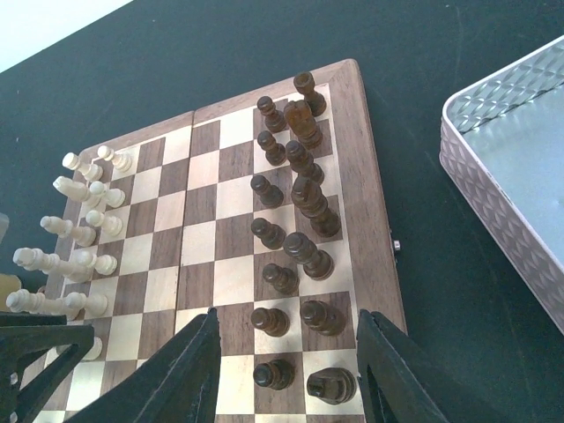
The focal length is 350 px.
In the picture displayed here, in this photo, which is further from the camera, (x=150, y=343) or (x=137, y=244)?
(x=137, y=244)

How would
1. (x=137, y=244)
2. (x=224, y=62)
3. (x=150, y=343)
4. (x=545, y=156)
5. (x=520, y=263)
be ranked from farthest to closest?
1. (x=224, y=62)
2. (x=137, y=244)
3. (x=150, y=343)
4. (x=545, y=156)
5. (x=520, y=263)

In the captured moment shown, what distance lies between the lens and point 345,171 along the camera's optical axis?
0.733 ft

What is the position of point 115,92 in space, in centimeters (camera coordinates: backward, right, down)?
(-41.6, -19.8, -14.7)

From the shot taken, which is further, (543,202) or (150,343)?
(150,343)

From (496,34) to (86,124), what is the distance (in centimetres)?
42.5

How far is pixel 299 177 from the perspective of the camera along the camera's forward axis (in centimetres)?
17.5

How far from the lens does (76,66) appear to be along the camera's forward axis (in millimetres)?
488

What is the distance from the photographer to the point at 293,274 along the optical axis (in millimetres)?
203

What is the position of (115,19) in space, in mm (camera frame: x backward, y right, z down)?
(-497, -237, -281)

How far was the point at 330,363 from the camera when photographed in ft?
0.60

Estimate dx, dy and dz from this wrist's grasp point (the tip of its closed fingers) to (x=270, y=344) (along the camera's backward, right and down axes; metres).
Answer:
(-0.103, -0.008, 0.043)

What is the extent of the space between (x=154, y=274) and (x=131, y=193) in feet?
0.28

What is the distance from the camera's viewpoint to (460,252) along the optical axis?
20.1 centimetres

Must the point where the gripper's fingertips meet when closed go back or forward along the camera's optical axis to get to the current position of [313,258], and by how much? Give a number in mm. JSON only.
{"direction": "forward", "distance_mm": 81}

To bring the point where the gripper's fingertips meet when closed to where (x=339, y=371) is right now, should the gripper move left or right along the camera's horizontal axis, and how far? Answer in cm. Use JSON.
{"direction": "right", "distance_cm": 2.7}

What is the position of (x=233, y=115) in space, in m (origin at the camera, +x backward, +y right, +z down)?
(-0.283, -0.036, -0.080)

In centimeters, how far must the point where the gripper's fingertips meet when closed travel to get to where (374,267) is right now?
11.0

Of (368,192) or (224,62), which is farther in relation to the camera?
(224,62)

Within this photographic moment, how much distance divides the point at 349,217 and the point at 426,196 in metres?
0.06

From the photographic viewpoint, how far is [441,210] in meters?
0.21

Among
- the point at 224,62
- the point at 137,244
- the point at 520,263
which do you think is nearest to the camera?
the point at 520,263

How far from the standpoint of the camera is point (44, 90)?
49.9 cm

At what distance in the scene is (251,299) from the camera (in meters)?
0.21

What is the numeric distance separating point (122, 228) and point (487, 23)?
12.79 inches

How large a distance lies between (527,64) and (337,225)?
13.4cm

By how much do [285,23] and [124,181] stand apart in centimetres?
21.9
